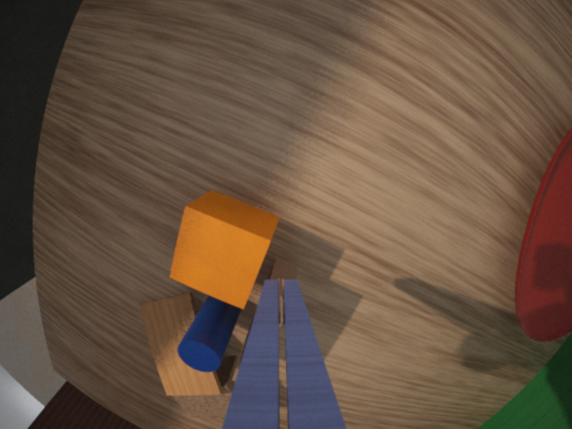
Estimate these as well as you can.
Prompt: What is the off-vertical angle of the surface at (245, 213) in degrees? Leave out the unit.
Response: 0

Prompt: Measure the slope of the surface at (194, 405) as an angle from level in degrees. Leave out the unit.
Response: 0

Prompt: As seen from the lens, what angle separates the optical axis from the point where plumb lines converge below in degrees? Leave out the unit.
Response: 17

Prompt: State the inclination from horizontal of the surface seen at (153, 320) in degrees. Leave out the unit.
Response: 27

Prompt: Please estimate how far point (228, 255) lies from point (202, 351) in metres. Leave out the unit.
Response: 0.067

